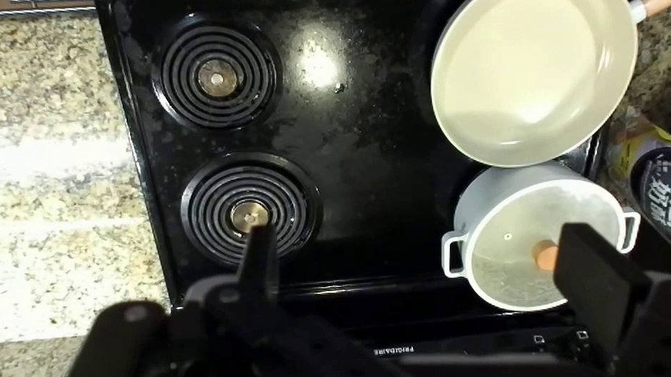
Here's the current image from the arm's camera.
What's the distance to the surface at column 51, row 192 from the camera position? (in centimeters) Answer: 86.6cm or so.
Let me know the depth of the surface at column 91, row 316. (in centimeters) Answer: 99.4cm from the camera.
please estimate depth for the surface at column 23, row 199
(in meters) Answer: That's 0.867m.
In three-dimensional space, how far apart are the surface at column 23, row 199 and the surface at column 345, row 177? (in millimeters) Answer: Estimated: 545mm.
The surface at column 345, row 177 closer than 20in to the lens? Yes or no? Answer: no
